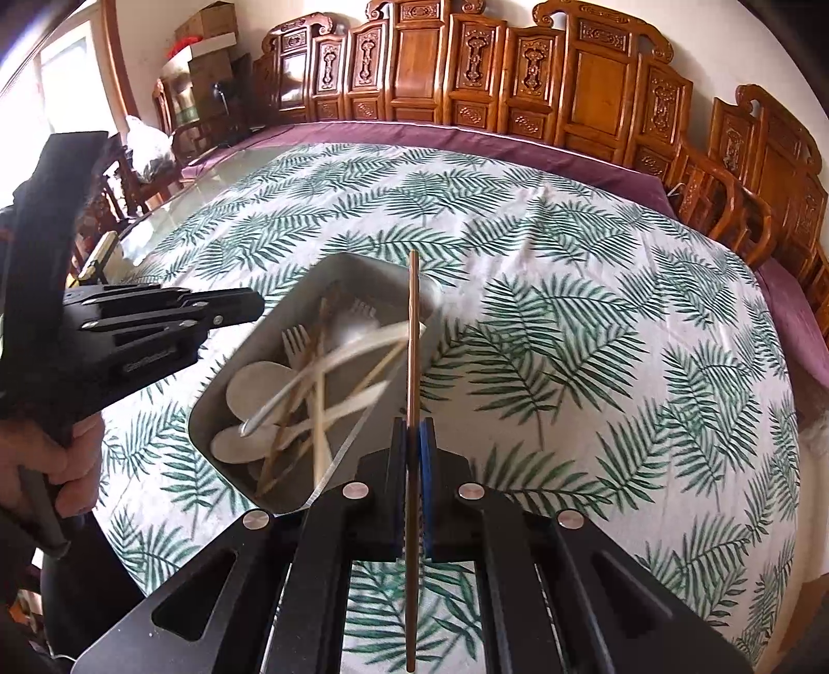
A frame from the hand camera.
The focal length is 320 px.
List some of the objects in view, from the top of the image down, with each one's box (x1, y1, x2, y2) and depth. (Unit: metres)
gray plastic tray: [188, 253, 441, 514]; 0.281 m
white spoon: [240, 321, 408, 437]; 0.265 m
metal fork: [282, 325, 332, 487]; 0.265 m
white spoon: [225, 361, 296, 424]; 0.229 m
white spoon: [211, 382, 388, 464]; 0.205 m

